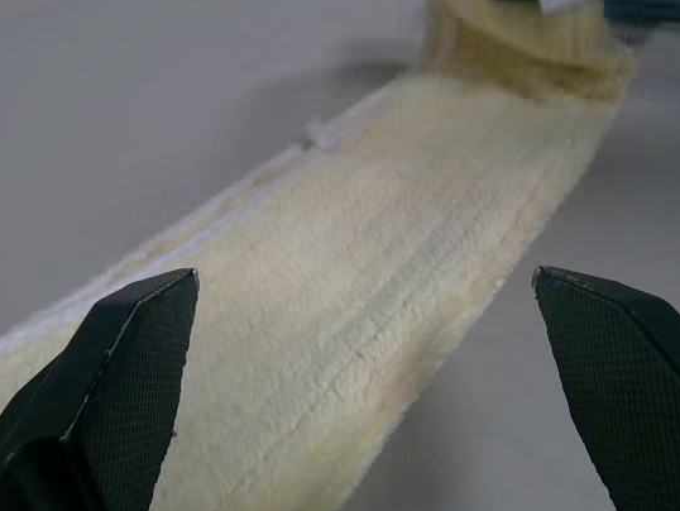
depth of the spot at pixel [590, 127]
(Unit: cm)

24.4 cm

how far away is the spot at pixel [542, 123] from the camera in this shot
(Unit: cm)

24.5 cm

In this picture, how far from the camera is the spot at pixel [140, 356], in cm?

7.3 cm

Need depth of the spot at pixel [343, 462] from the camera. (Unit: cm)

12.8 cm

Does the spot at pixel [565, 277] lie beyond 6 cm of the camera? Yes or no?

yes

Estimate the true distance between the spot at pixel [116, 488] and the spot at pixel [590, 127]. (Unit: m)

0.253 m

